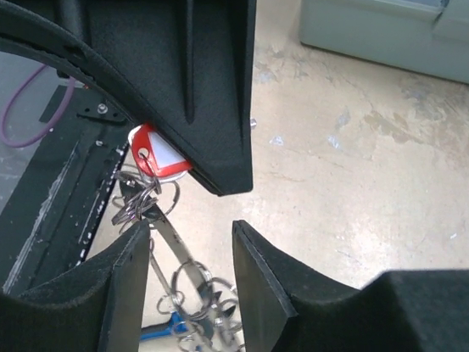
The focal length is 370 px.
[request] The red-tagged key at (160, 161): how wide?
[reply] Maybe 1.4 cm.
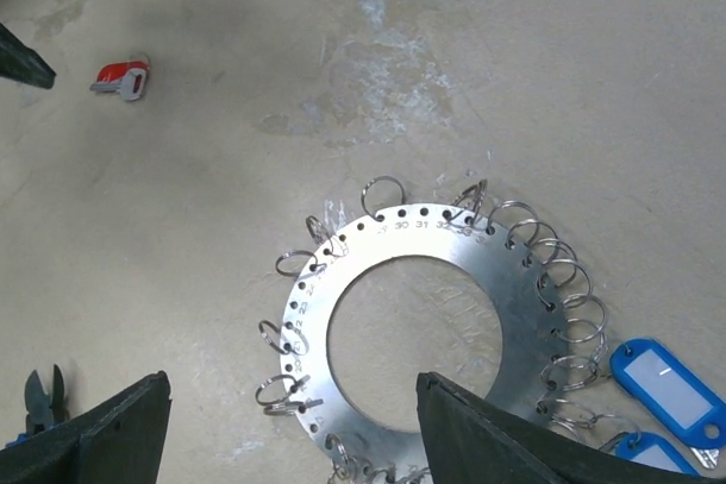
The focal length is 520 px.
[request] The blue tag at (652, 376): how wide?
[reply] Maybe 2.1 cm.
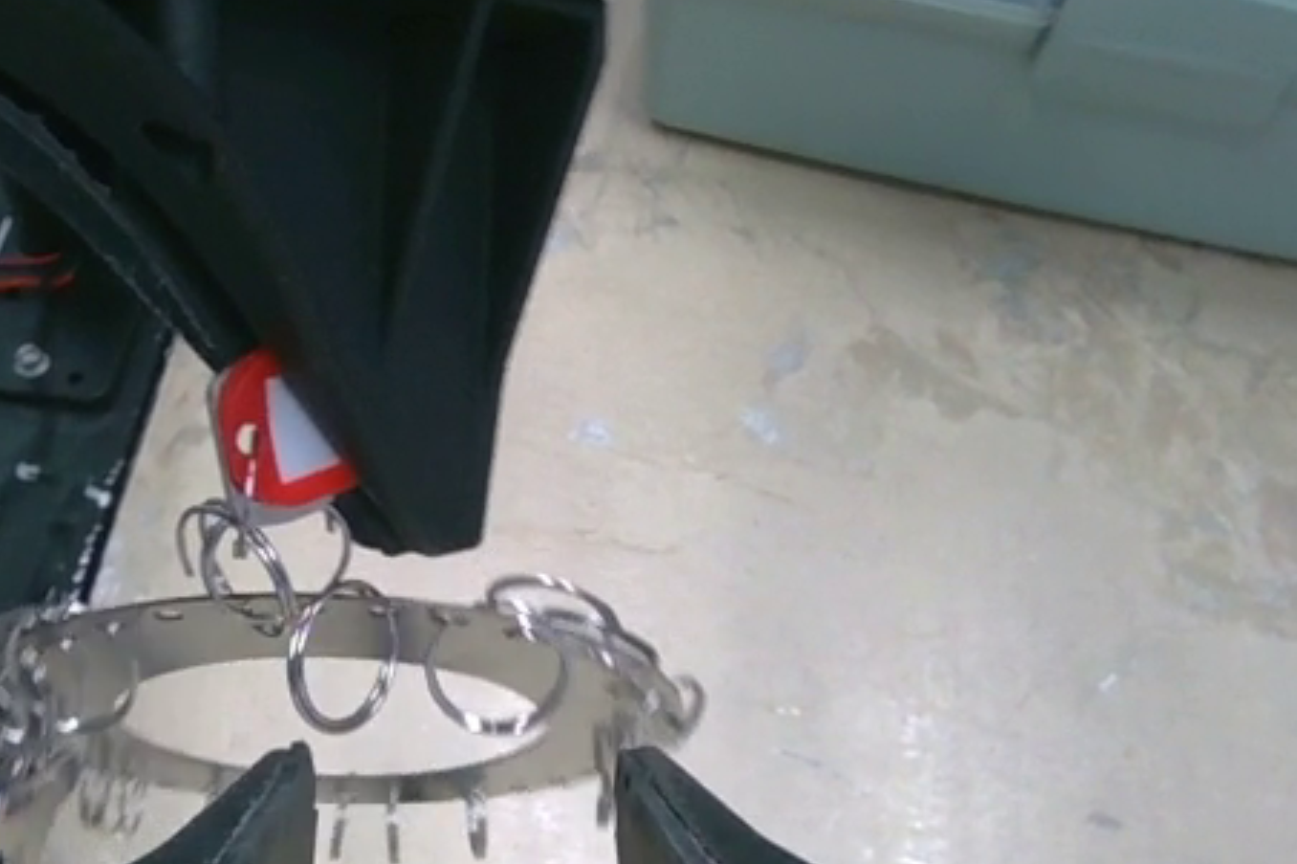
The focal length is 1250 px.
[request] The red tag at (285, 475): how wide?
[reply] Maybe 1.4 cm.
